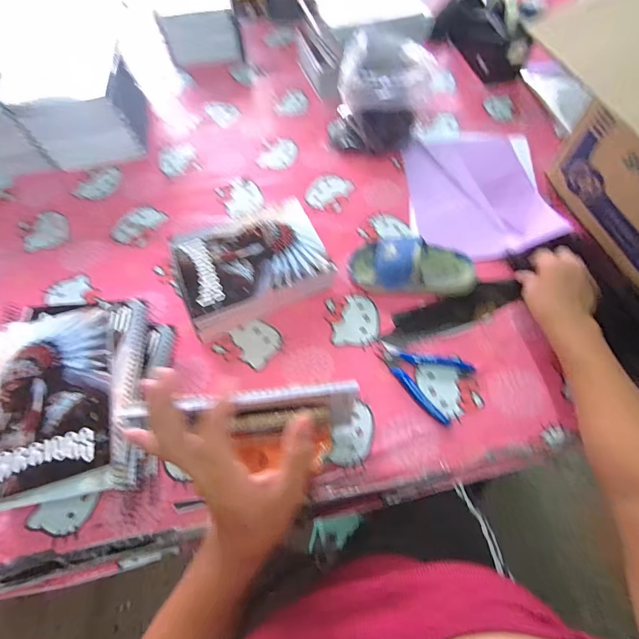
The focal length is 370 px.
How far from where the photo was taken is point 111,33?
1.397 meters

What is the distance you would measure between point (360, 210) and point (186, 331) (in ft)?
1.107

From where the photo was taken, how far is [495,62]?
0.742 m

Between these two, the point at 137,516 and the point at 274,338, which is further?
the point at 274,338

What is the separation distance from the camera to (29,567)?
1.286ft

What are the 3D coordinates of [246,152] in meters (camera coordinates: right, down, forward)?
(-0.136, -0.308, 0.684)

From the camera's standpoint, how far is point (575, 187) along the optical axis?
576 millimetres

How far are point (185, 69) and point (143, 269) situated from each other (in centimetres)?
52.4

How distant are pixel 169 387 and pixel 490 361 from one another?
1.300ft

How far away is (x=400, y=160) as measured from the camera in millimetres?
672

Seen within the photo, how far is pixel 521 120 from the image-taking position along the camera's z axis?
2.308ft

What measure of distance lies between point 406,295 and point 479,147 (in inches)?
14.57

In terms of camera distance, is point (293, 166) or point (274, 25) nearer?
point (293, 166)

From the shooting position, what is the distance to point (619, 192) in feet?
1.676

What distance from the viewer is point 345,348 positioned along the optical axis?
0.498m

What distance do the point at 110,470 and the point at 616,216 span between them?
2.359ft

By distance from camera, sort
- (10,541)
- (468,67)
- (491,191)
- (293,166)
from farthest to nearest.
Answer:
(468,67) > (293,166) > (491,191) > (10,541)

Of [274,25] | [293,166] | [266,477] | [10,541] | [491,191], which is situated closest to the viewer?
[266,477]

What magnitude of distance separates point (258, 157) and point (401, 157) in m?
0.263

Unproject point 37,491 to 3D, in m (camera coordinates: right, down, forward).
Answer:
(-0.282, 0.173, 0.372)

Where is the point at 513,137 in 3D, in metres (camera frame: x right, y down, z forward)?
(0.363, -0.340, 0.684)

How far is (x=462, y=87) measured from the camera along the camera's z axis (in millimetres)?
793
